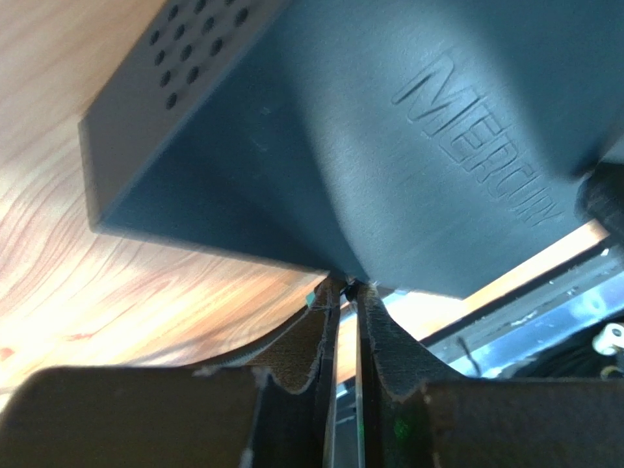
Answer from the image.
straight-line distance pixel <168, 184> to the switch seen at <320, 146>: 2.4 cm
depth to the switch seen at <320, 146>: 7.0 cm
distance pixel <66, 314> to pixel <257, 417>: 12.1 cm
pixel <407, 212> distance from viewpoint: 9.9 cm
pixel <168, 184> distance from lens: 6.6 cm
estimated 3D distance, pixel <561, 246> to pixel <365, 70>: 26.0 cm
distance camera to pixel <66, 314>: 13.0 cm
